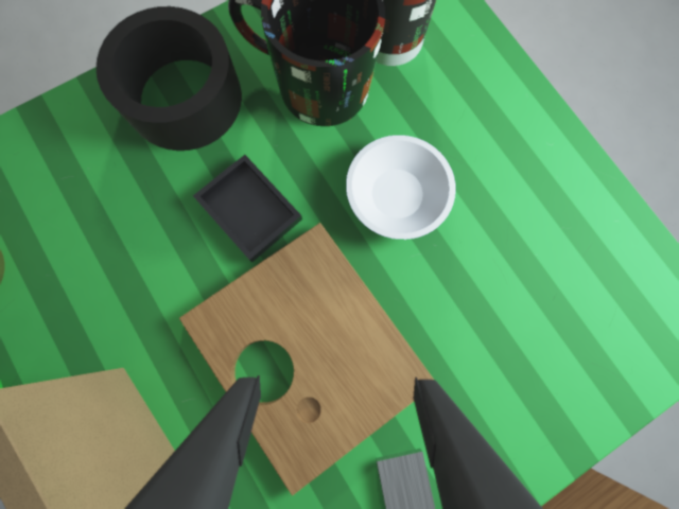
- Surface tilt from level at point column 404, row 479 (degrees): 0
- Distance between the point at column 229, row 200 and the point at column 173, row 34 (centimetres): 14.5
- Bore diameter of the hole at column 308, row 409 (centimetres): 1.9
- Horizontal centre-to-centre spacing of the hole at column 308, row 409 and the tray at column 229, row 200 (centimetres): 16.7
